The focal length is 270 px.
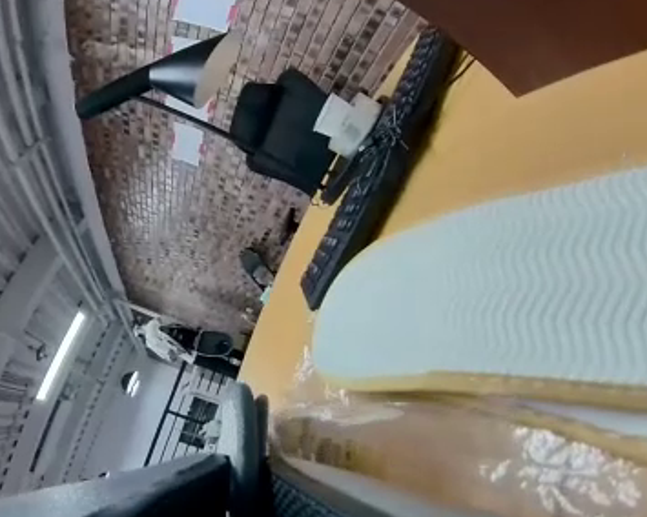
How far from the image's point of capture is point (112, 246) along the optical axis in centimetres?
276.0

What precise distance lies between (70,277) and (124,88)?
12.600 ft

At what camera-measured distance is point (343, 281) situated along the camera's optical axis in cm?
23.6

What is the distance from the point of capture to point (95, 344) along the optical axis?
367.9 cm

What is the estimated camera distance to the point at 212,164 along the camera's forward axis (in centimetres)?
185.1

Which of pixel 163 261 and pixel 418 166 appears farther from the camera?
pixel 163 261

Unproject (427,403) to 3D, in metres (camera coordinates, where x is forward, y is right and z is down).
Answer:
(0.138, 0.060, 0.075)

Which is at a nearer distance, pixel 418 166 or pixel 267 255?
pixel 418 166

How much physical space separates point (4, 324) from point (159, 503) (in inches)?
126.42

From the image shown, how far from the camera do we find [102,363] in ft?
12.050

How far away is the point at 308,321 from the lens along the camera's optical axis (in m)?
0.358

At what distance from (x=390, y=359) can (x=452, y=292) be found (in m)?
0.048

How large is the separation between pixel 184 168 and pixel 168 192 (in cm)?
33.3

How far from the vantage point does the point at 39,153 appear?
135.3 cm

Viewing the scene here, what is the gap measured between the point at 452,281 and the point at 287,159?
4.315 ft

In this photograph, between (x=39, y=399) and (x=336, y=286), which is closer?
(x=336, y=286)

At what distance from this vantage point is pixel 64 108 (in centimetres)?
140.5

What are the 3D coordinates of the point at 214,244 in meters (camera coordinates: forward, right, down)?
(2.546, -1.042, -0.161)

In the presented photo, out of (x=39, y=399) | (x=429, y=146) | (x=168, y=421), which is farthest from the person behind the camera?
(x=168, y=421)

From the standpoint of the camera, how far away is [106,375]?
3.614 m

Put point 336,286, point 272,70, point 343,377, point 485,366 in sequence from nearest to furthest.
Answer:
point 485,366
point 343,377
point 336,286
point 272,70

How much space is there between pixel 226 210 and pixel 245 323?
7.162 ft

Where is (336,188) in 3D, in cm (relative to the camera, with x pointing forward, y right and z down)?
(48.9, 2.4, -12.0)
